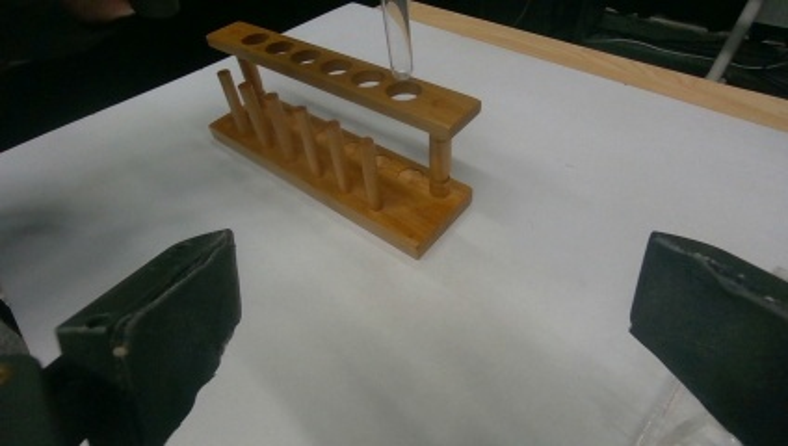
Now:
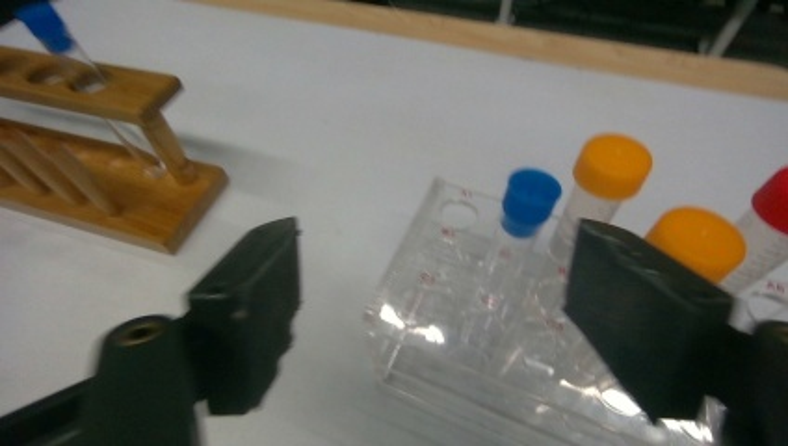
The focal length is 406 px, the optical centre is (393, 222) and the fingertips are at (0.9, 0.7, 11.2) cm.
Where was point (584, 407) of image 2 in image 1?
out of view
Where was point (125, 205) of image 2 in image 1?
[384, 202]
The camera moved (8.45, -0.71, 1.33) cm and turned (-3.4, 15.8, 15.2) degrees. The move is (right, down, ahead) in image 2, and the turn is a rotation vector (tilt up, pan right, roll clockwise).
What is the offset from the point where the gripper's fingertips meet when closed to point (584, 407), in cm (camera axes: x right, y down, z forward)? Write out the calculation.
Same point in image 1: out of view, so can't triangulate
Depth by eye ≈ 12.9 cm
Right of the camera = (x - centre x) * depth / focal length = (584 - 393) * 12.9 / 406 = 6.1 cm
Down from the camera = (y - centre y) * depth / focal length = (407 - 222) * 12.9 / 406 = 5.9 cm
From the fingertips = (right, down, depth) - fingertips = (6.1, 5.9, 12.9) - (0.9, 0.7, 11.2) = (5.2, 5.2, 1.7) cm
Would closing now pinch that exact spot? no
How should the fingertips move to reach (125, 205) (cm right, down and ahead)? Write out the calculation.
Same point in image 1: (384, 202)
Lens distortion: small
Corrected for the turn = (384, 202) rotated by (3.4, -15.8, -15.2) degrees = (261, 195)
Shift in x = 261 - 125 = 136 px
Pixels from centre = 261 - 393 = -132 px
Depth = (focal length * move right - pixels from centre * move ahead) / shift = (406 * 8.45 - (-132) * 1.33) / 136 = (3430.7 - (-175.56)) / 136 = 3606.26 / 136 = 26.5 cm
Right of the camera ≈ -17.7 cm
Down from the camera ≈ -1.1 cm
From the fingertips = (right, down, depth) - fingertips = (-17.7, -1.1, 26.5) - (0.9, 0.7, 11.2) = (-18.6, -1.8, 15.3) cm
Would closing now pinch that exact spot? no
